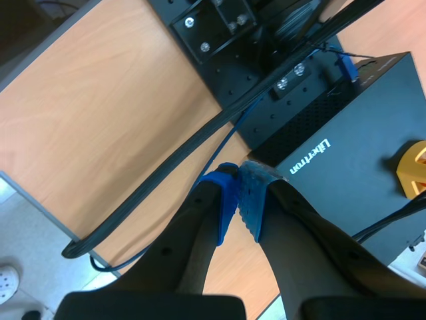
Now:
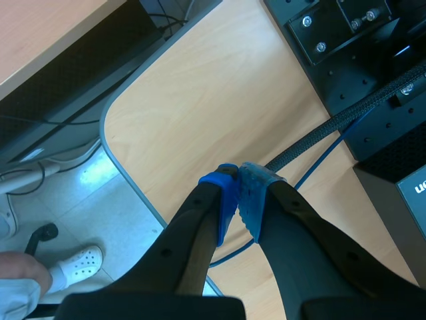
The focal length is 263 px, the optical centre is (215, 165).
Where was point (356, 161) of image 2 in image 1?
[249, 150]
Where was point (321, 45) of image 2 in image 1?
[204, 45]
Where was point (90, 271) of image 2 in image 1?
[4, 295]
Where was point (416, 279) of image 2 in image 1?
hidden
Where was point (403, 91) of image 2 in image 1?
[280, 86]
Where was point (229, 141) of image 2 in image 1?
[127, 141]
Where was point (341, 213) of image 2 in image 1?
hidden
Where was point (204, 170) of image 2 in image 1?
[105, 172]
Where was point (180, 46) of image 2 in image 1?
[61, 44]
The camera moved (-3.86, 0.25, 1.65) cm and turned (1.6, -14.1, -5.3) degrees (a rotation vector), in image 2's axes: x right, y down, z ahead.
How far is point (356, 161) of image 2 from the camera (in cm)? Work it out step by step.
Match in image 1: (249, 150)
Lens distortion: small
Corrected for the turn = (249, 150) rotated by (-1.6, 14.1, 5.3) degrees = (319, 163)
Parallax in x = 319 - 356 = -37 px
Pixels from centre = 319 - 215 = 104 px
Depth = (focal length * move right - pixels from centre * move ahead) / parallax = (263 * (-3.86) - 104 * 1.65) / (-37) = (-1015.18 - 171.6) / (-37) = -1186.78 / (-37) = 32.1 cm
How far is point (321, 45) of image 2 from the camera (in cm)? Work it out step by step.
Match in image 1: (204, 45)
Lens distortion: small
Corrected for the turn = (204, 45) rotated by (-1.6, 14.1, 5.3) degrees = (280, 53)
Parallax in x = 280 - 321 = -41 px
Pixels from centre = 280 - 215 = 65 px
Depth = (focal length * move right - pixels from centre * move ahead) / parallax = (263 * (-3.86) - 65 * 1.65) / (-41) = (-1015.18 - 107.25) / (-41) = -1122.43 / (-41) = 27.4 cm
